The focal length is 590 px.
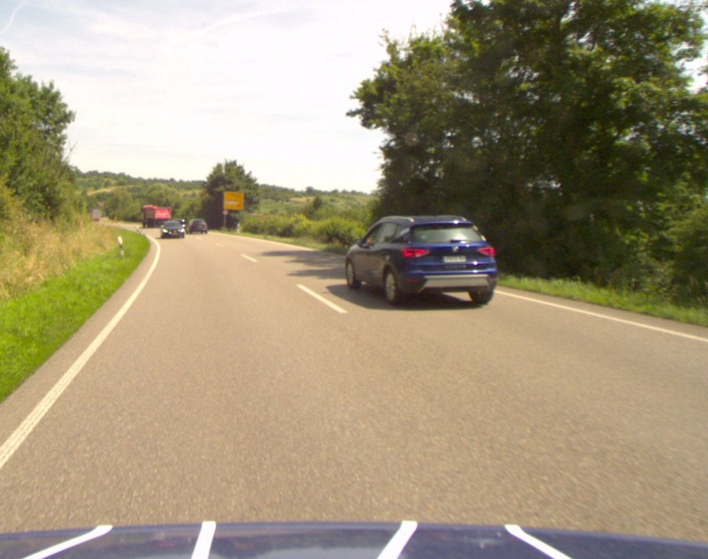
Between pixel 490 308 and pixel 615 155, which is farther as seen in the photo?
pixel 615 155

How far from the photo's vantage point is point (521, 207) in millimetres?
18565

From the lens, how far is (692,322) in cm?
959

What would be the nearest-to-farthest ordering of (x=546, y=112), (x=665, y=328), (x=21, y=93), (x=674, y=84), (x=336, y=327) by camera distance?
(x=336, y=327)
(x=665, y=328)
(x=674, y=84)
(x=546, y=112)
(x=21, y=93)

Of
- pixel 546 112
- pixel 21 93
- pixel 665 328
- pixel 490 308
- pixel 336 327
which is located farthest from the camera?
pixel 21 93

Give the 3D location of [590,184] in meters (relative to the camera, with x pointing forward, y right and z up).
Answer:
(15.27, 5.13, 2.25)

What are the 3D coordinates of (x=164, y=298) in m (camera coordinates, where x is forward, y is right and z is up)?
(12.30, -4.17, -0.43)

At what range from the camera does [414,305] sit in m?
9.54

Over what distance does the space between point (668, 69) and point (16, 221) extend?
19.4m

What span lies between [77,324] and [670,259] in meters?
42.3

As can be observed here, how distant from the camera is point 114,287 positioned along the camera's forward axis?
13351mm

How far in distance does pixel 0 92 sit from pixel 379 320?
128ft

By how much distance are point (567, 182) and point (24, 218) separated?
17.4m

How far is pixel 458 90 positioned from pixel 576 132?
5519mm

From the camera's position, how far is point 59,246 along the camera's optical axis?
1915 cm

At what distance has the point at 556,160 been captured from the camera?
1627 cm

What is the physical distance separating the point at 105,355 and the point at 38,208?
21.3 meters

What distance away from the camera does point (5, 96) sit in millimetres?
35814

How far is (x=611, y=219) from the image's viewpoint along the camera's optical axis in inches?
600

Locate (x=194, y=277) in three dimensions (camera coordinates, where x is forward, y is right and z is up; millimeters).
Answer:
(16511, -4692, 37)

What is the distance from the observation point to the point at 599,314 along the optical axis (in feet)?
36.1

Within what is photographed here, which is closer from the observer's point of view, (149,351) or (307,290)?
(149,351)

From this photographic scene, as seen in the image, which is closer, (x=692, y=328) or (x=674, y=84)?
(x=692, y=328)
